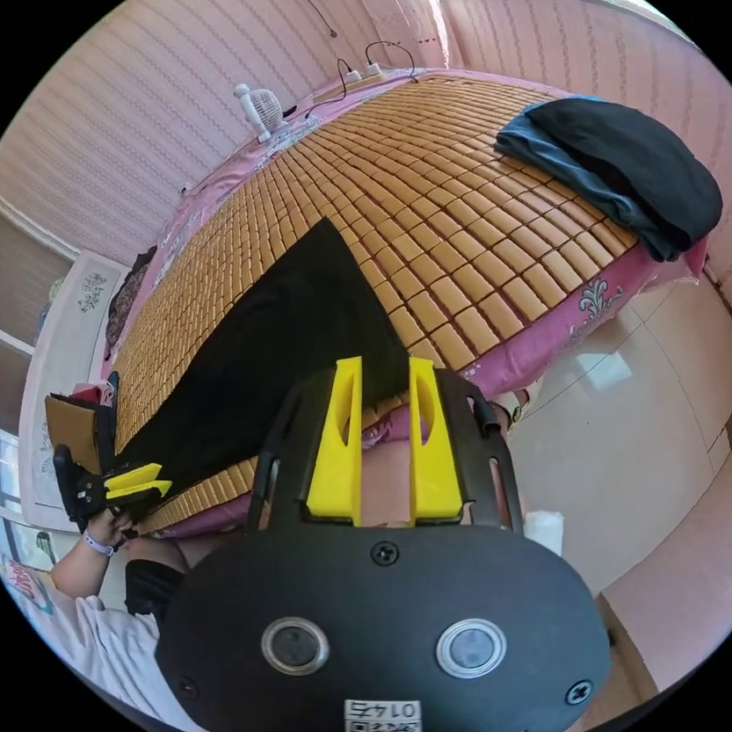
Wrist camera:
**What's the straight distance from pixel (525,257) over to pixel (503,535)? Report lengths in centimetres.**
22.3 cm

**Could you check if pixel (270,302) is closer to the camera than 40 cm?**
yes

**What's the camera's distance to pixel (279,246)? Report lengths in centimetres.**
35.3 cm

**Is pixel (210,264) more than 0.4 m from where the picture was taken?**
yes

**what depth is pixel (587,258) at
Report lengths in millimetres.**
152 mm

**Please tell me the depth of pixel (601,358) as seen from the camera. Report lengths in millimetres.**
516 mm

